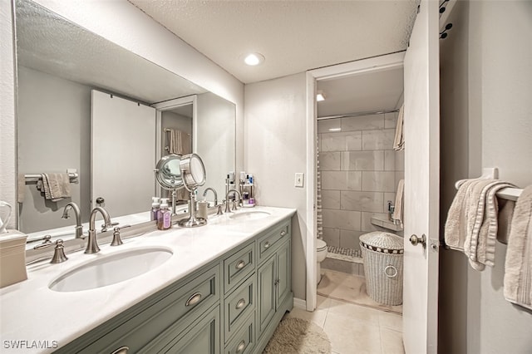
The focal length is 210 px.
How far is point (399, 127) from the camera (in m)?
1.746
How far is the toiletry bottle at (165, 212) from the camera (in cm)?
125.3
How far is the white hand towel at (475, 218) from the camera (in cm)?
56.4
